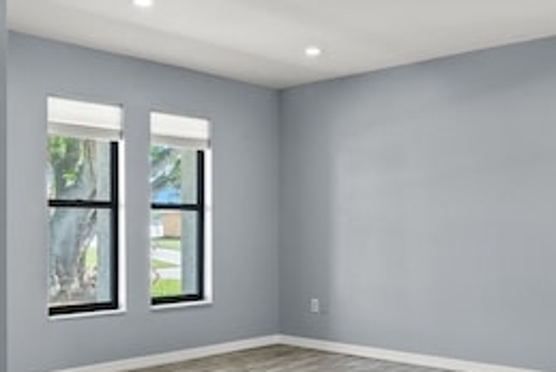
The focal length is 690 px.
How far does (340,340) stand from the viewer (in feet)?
21.2

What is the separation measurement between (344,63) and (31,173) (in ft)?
9.13

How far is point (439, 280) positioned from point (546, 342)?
38.7 inches

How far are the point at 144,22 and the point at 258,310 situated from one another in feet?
10.4

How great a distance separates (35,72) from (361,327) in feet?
11.6

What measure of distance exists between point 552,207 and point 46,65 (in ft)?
12.9

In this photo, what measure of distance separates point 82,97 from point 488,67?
10.6ft

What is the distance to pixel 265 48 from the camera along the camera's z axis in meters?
5.54

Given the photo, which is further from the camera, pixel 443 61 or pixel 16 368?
pixel 443 61

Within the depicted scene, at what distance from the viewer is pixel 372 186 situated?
632cm

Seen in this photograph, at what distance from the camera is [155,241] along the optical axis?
19.9 feet

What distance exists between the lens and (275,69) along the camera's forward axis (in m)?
6.29

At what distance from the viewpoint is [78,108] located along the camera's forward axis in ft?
17.8

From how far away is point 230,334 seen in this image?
6486mm

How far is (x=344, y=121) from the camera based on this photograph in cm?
656

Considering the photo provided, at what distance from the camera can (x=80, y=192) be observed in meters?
5.51

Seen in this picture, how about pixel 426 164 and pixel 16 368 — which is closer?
pixel 16 368

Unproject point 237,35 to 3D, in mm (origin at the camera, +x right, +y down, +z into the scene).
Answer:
(-311, -1101, 5180)

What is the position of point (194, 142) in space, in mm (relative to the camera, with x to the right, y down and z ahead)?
(-770, -380, 6279)

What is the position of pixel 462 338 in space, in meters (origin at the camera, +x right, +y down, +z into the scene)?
(1.49, 1.25, 5.60)
